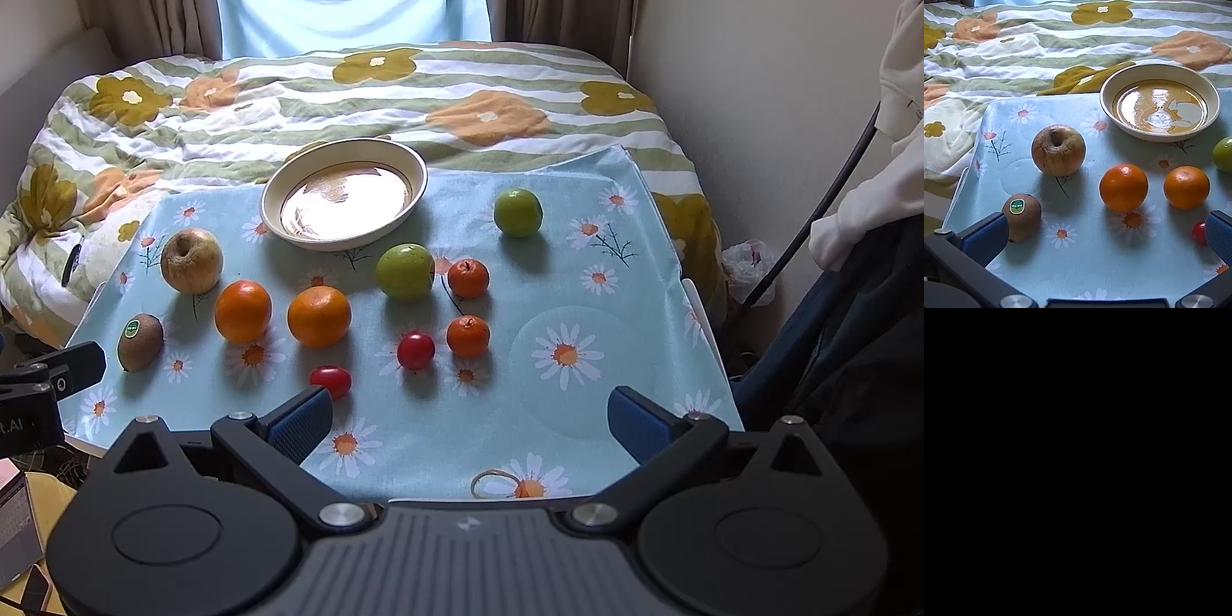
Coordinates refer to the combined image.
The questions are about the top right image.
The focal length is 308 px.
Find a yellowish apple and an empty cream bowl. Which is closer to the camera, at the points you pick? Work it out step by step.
Yellowish apple: pixel (1058, 150), depth: about 39.0 cm
Empty cream bowl: pixel (1211, 103), depth: about 49.6 cm
Comparison: 39.0 < 49.6
Closer to the camera: yellowish apple
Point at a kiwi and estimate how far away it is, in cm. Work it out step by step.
Pixel: (1022, 216)
Edges: (1017, 193), (1028, 238)
Apparent span = sqrt((1028 - 1017)^2 + (238 - 193)^2) = 46 px
Real span: about 5.7 cm
Depth = focal length * real span / apparent span = 308 * 5.7 / 46 = 38.2 cm
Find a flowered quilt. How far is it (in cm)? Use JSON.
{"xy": [988, 54], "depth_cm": 108.2}
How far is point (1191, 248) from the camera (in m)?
0.342
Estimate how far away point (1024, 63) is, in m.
1.025
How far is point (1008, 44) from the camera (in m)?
1.112
